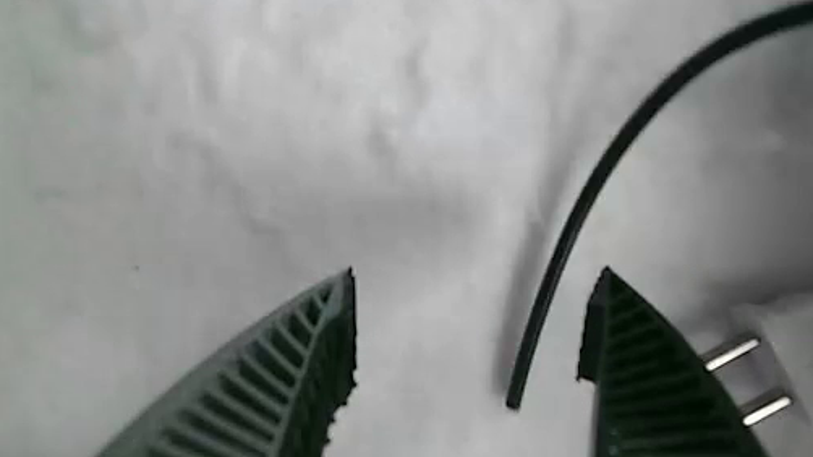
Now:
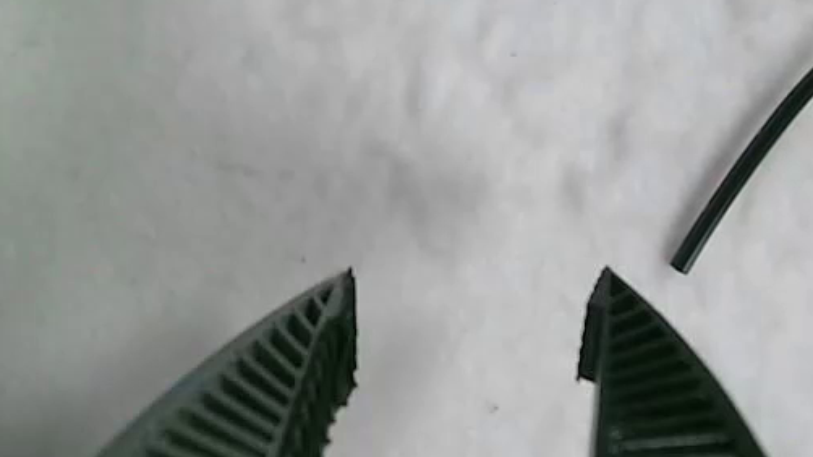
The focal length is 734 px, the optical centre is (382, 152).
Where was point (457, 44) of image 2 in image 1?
[238, 20]
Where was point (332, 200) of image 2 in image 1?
[153, 202]
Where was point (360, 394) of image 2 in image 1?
hidden
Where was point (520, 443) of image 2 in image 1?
[386, 394]
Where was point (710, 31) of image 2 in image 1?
out of view
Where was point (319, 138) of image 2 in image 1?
[126, 144]
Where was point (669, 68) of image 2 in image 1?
out of view
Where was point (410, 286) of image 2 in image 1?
[247, 268]
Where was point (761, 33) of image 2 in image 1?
out of view
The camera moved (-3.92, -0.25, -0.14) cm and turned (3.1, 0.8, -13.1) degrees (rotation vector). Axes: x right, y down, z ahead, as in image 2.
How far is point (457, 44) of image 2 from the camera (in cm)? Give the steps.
Match in image 1: (238, 20)
Lens distortion: small
Corrected for the turn = (238, 20) rotated by (-3.1, -0.8, 13.1) degrees = (258, 30)
Disparity in x = 258 - 457 = -199 px
Pixels from centre = 258 - 382 = -124 px
Depth = (focal length * move right - pixels from centre * move ahead) / disparity = (734 * (-3.92) - (-124) * (-0.14)) / (-199) = (-2877.28 - 17.36) / (-199) = -2894.64 / (-199) = 14.5 cm
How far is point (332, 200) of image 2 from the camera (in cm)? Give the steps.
Match in image 1: (153, 202)
Lens distortion: small
Corrected for the turn = (153, 202) rotated by (-3.1, -0.8, 13.1) degrees = (131, 187)
Disparity in x = 131 - 332 = -201 px
Pixels from centre = 131 - 382 = -251 px
Depth = (focal length * move right - pixels from centre * move ahead) / disparity = (734 * (-3.92) - (-251) * (-0.14)) / (-201) = (-2877.28 - 35.14) / (-201) = -2912.42 / (-201) = 14.5 cm
